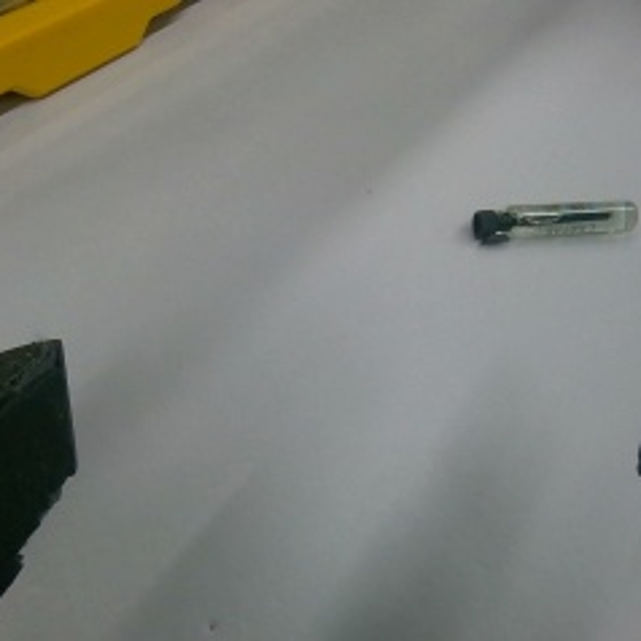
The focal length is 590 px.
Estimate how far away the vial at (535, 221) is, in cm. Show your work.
True size ~ 5.3 cm
Endpoints: (472, 227), (635, 213)
Size in the image = sqrt((635 - 472)**2 + (227 - 213)**2) = 164 px
Depth = focal length * true size / size in the image = 590 * 5.3 / 164 = 19.1 cm
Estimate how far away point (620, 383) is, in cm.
15.8
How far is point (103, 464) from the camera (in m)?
0.137
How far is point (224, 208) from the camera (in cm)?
18.6
